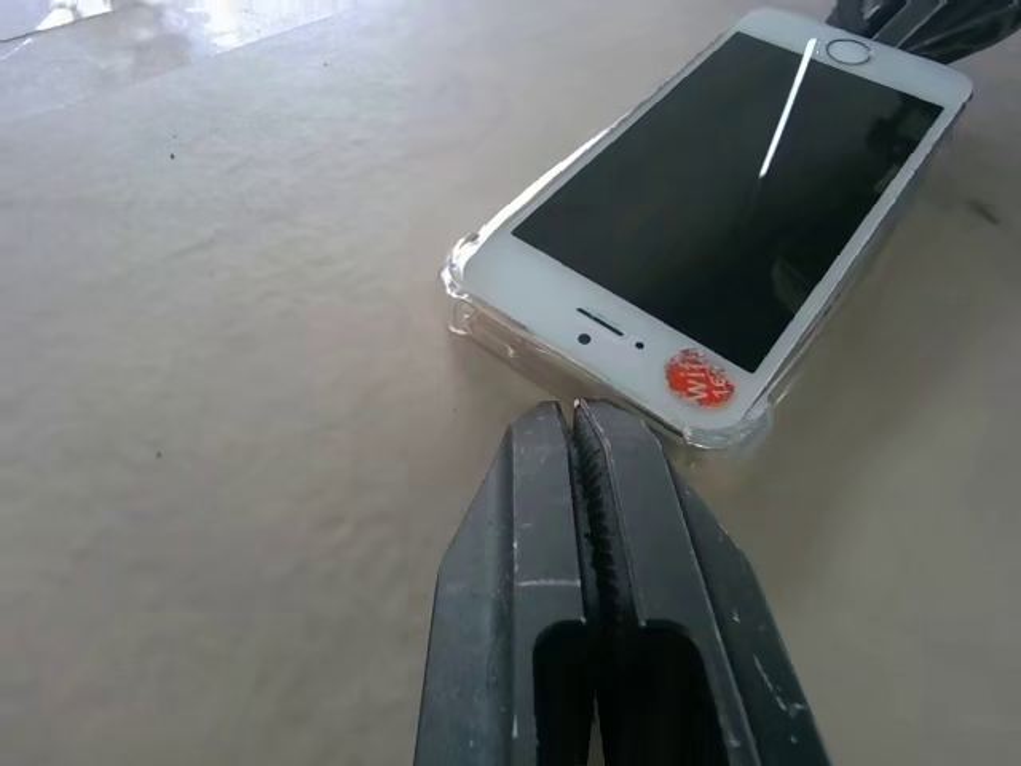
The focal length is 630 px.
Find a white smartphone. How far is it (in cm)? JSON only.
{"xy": [707, 304], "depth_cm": 11.2}
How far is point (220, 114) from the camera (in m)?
0.155
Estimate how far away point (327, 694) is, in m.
0.082
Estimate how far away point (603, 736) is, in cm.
6.6
